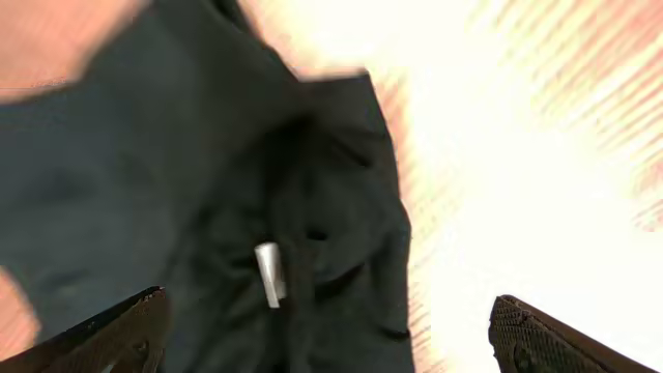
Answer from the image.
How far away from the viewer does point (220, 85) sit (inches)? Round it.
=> approximately 7 inches
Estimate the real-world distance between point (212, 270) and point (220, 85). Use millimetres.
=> approximately 115 millimetres
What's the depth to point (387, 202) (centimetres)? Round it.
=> approximately 19 centimetres
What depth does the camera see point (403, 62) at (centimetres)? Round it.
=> approximately 17 centimetres
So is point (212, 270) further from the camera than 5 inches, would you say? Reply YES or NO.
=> YES
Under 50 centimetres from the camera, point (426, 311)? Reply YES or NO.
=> YES
